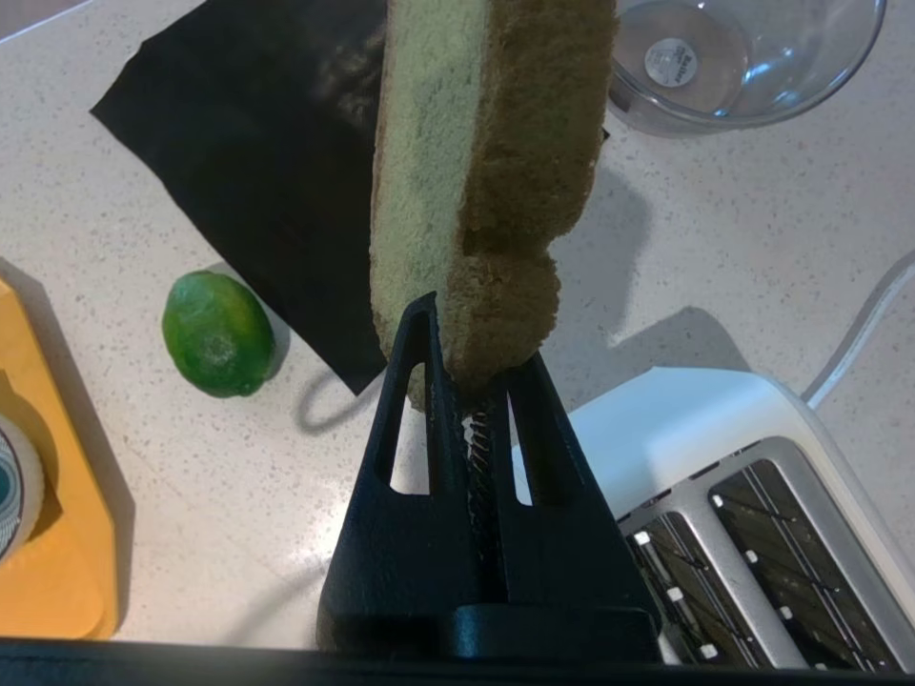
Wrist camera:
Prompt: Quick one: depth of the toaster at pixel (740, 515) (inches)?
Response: 9.6 inches

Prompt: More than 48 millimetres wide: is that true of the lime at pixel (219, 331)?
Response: Yes

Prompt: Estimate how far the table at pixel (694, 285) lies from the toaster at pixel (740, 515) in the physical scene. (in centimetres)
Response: 20.8 centimetres

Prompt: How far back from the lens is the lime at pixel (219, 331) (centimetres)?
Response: 36.2 centimetres

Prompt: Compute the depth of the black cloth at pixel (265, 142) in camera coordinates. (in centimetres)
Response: 40.5 centimetres

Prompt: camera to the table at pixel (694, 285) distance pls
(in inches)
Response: 16.2 inches

